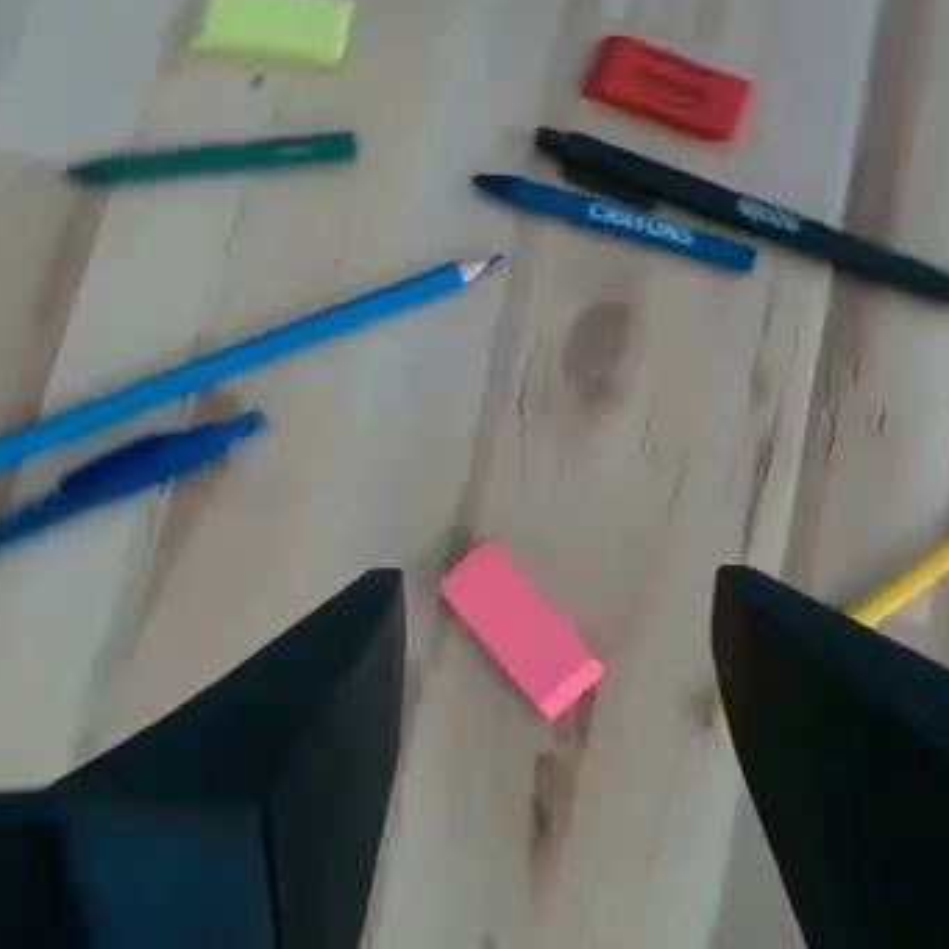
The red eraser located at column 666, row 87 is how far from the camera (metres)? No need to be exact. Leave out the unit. 0.29
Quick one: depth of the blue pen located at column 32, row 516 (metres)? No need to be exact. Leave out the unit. 0.25
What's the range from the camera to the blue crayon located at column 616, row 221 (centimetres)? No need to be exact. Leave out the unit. 27
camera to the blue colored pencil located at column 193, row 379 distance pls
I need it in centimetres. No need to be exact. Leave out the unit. 26
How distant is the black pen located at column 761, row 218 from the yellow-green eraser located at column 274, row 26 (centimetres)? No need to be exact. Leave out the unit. 16
